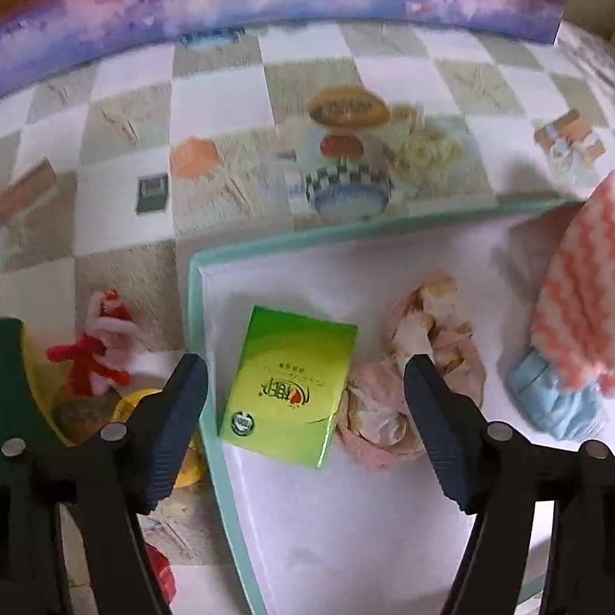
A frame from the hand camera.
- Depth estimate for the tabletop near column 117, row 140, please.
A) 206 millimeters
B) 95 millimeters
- A) 206 millimeters
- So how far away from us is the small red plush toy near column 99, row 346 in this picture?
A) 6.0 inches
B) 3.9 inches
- A) 6.0 inches
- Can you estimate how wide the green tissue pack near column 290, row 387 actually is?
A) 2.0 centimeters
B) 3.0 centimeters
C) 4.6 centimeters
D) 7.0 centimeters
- C) 4.6 centimeters
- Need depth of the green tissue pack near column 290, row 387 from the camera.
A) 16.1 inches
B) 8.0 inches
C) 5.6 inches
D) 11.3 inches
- C) 5.6 inches
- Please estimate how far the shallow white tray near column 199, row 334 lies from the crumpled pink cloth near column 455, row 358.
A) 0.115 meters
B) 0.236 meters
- A) 0.115 meters
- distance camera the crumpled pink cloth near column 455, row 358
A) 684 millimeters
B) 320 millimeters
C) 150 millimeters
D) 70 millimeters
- C) 150 millimeters
